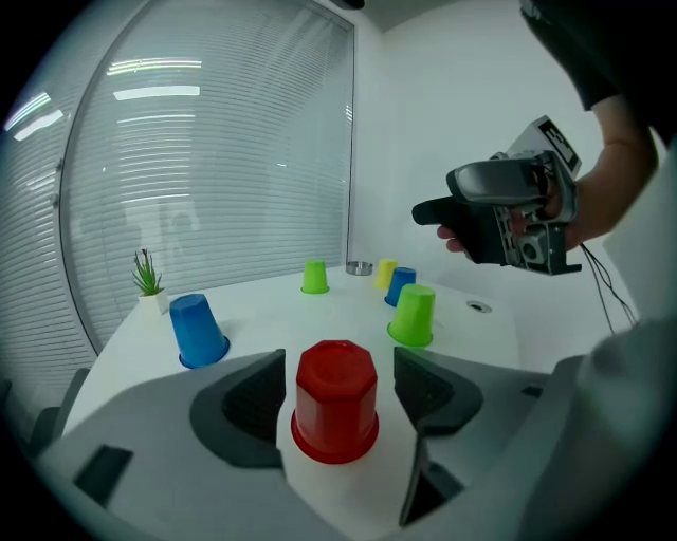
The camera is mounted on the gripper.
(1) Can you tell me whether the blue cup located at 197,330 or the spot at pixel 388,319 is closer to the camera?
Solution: The closer one is the blue cup located at 197,330.
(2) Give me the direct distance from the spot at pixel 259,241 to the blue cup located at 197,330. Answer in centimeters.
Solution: The distance is about 41.9 cm.
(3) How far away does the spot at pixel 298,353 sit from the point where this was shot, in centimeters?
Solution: Its depth is about 19.5 cm.
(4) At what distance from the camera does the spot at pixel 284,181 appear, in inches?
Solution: It's about 20.1 in away.
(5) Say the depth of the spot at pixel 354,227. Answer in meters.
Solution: Somewhere near 0.743 m.
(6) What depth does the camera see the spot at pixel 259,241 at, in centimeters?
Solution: That's 51.0 cm.
